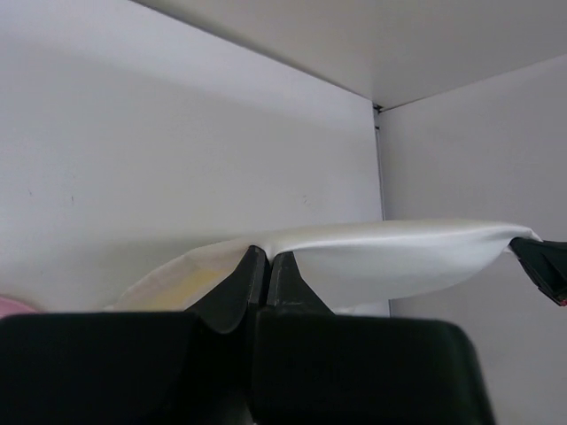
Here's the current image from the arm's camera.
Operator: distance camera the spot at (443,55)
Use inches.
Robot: 28 in
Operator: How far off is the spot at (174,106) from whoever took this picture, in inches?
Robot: 22 in
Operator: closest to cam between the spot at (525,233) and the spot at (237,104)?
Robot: The spot at (525,233)
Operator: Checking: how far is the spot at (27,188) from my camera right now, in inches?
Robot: 16 in
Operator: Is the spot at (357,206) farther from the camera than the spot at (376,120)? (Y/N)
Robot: N
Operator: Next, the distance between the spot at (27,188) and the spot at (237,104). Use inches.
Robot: 14 in
